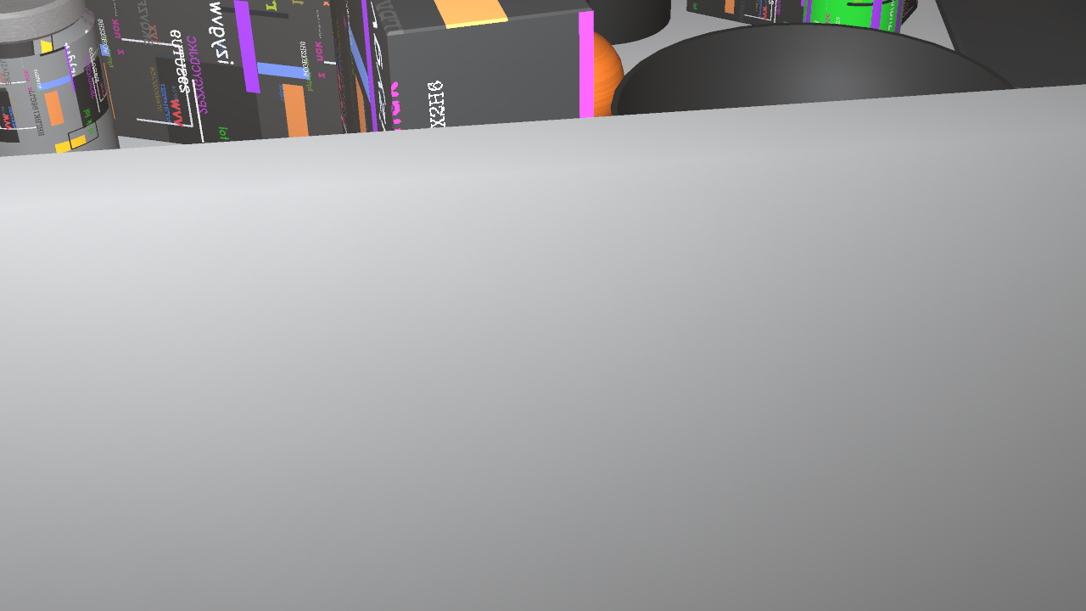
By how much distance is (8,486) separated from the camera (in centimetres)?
33.4

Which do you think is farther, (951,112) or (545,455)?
(545,455)

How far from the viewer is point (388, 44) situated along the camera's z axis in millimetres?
444

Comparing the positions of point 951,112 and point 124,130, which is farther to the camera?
point 124,130

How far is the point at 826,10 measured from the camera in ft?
2.714

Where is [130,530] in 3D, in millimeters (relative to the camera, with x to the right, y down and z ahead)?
(-92, 50, 344)

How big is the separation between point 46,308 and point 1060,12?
76.1cm

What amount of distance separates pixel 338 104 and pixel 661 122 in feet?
1.613

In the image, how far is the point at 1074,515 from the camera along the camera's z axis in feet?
1.224

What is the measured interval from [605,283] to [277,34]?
495 mm

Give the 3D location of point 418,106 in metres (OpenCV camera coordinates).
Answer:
(-0.037, -0.059, 0.457)

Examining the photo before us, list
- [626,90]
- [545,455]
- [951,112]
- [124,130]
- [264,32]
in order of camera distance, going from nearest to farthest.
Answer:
1. [951,112]
2. [545,455]
3. [626,90]
4. [264,32]
5. [124,130]

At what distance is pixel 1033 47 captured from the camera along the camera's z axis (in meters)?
0.888

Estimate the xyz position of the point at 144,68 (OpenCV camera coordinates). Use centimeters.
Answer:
(-20.8, -12.4, 81.0)

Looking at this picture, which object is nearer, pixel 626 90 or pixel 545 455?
pixel 545 455

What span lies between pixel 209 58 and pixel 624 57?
0.247m

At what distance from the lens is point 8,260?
0.302 metres

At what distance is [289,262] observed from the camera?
0.309 m

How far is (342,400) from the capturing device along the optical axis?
0.330 meters

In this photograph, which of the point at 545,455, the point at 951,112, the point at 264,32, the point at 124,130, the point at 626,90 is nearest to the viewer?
the point at 951,112

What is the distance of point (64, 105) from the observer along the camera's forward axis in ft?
2.400

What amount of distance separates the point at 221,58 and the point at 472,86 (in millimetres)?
370

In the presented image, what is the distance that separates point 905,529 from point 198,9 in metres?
0.526
